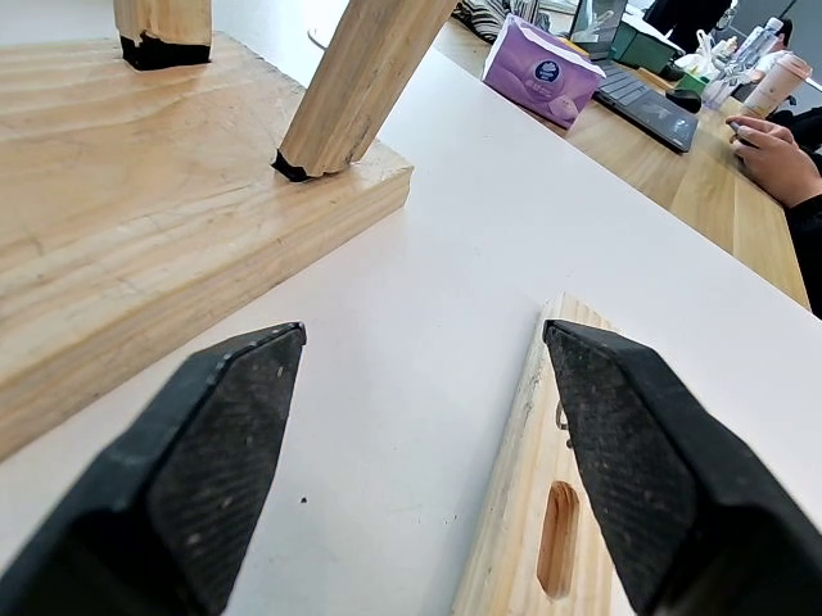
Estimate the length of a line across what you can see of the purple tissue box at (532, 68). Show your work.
Actual size ≈ 12.4 cm
Endpoints: (493, 47), (589, 99)
Size in pixels = √((589 − 493)² + (99 − 47)²) = 109 px
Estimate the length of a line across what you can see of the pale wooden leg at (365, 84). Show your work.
Actual size ≈ 3.2 cm
Endpoints: (322, 59), (394, 102)
Size in pixels = √((394 − 322)² + (102 − 59)²) = 84 px
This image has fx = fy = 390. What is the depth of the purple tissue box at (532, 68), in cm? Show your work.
Distance from the camera = focal length × actual size / size in pixels = 390 × 12.4 / 109 = 44.4 cm
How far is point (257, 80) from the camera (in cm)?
20.4
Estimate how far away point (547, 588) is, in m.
0.110
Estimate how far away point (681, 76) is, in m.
1.126
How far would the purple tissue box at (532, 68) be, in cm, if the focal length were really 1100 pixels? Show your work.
Distance from the camera = focal length × actual size / size in pixels = 1100 × 12.4 / 109 = 125.1 cm
